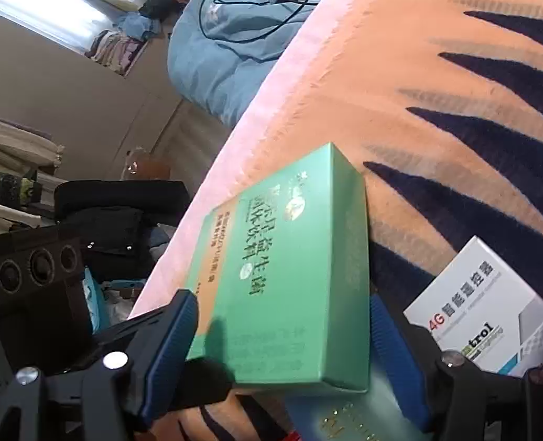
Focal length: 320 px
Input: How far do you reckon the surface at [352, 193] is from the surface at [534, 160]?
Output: ~8.2 cm.
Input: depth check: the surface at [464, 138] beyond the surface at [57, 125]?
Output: No.
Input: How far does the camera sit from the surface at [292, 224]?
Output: ~12.6 cm.
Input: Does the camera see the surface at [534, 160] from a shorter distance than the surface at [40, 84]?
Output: Yes.
